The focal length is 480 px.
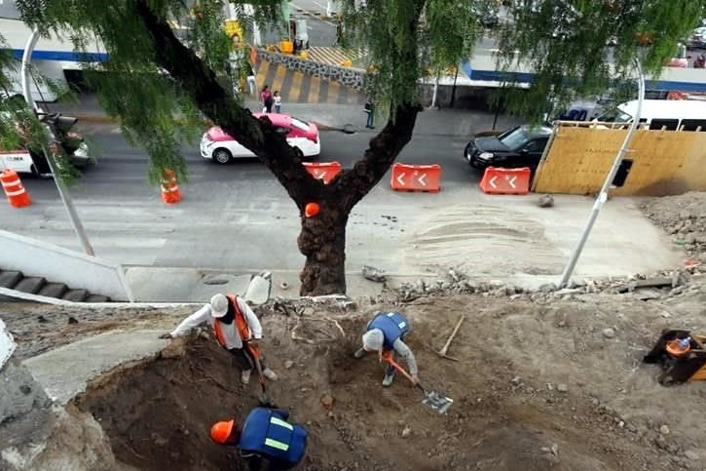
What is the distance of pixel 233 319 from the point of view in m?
5.75

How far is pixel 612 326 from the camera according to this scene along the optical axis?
7.45m

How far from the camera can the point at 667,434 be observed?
233 inches

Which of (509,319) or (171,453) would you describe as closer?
(171,453)

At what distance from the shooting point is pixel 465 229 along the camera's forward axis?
43.2ft

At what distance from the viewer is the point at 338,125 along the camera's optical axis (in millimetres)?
19500

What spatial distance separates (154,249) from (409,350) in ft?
26.8

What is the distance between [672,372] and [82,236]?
10517 mm

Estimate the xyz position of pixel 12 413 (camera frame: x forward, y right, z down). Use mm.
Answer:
(3261, -2320, 1220)

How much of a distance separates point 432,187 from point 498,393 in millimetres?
9534

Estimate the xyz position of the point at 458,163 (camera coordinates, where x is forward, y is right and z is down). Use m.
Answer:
(17.23, 3.79, -2.55)

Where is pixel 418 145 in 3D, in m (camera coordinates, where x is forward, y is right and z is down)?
(18.53, 2.52, -3.40)

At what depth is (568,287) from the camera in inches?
398

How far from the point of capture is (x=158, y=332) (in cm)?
654

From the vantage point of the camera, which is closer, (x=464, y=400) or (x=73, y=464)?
(x=73, y=464)

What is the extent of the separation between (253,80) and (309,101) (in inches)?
99.9

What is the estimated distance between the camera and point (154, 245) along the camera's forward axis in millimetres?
12212

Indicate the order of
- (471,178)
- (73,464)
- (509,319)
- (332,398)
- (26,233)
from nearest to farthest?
(73,464)
(332,398)
(509,319)
(26,233)
(471,178)

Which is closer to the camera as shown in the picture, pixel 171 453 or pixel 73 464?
pixel 73 464

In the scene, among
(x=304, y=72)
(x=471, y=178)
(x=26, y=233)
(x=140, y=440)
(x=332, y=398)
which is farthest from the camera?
(x=304, y=72)

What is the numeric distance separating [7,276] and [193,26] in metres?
5.89

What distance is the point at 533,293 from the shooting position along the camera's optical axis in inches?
362

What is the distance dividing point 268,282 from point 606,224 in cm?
977
